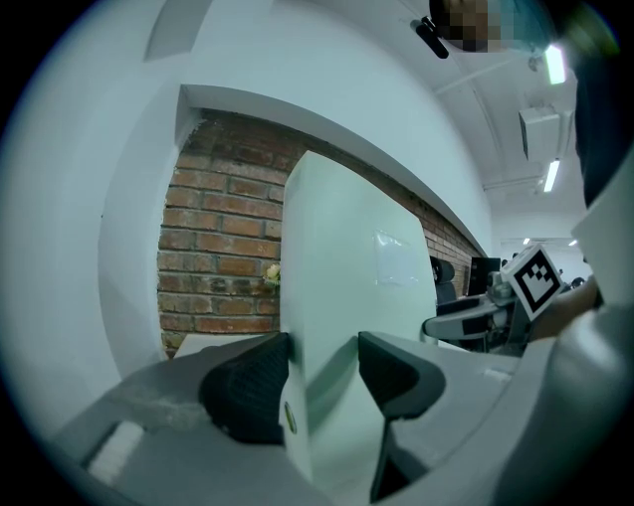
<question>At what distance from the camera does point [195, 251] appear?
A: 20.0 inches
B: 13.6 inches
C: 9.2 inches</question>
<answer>B</answer>
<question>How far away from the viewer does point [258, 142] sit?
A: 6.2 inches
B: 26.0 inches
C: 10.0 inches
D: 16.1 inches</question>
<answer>D</answer>
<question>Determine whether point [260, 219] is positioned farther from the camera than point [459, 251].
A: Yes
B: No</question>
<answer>B</answer>
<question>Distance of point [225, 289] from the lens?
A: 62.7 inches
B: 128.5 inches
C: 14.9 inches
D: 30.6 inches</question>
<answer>C</answer>
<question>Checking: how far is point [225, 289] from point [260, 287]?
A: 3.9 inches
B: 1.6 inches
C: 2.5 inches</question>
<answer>A</answer>
